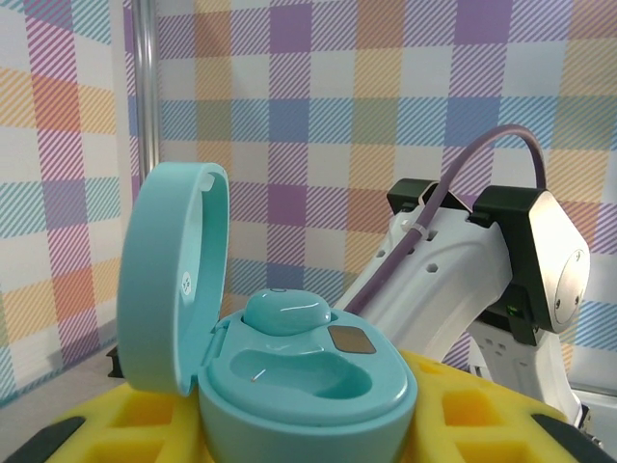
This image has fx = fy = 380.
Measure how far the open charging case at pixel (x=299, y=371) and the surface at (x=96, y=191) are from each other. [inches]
~32.3 inches
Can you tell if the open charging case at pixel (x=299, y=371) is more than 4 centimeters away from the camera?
Yes
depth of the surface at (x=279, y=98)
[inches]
~30.7 inches
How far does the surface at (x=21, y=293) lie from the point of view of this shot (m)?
~0.635 meters
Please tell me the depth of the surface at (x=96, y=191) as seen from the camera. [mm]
~767 millimeters
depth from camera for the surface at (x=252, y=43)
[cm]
~77.6 centimeters
